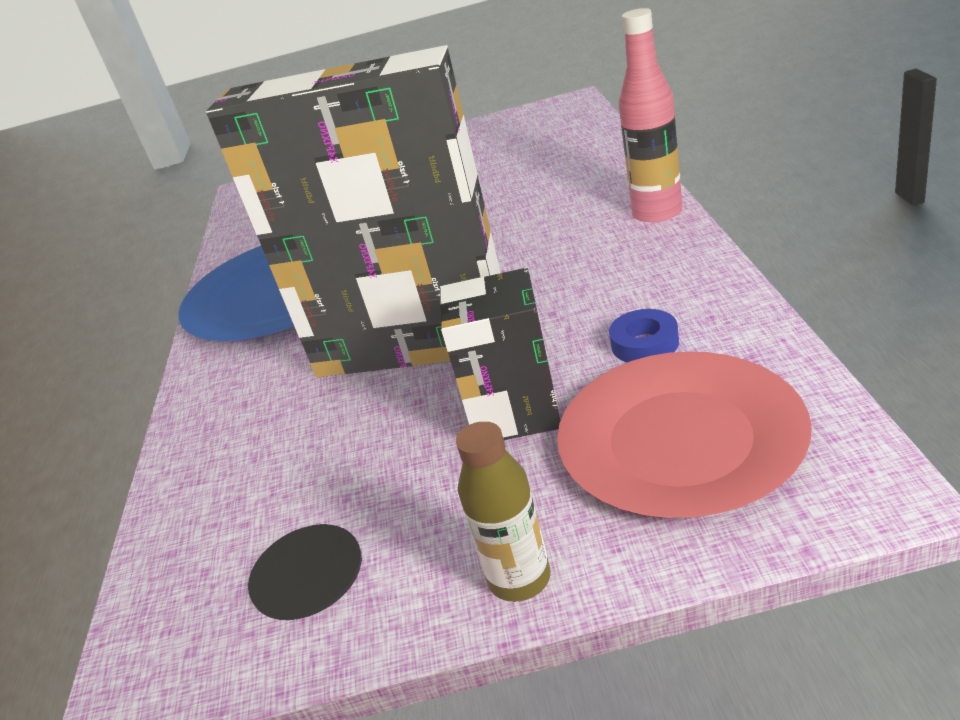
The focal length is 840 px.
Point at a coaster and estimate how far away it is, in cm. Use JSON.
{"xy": [304, 572], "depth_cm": 65.7}
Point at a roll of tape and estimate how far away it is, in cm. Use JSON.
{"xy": [642, 325], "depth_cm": 81.3}
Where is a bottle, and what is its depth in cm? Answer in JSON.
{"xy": [648, 126], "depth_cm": 92.5}
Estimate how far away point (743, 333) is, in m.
0.786
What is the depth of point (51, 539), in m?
1.772
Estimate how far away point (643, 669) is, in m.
1.238
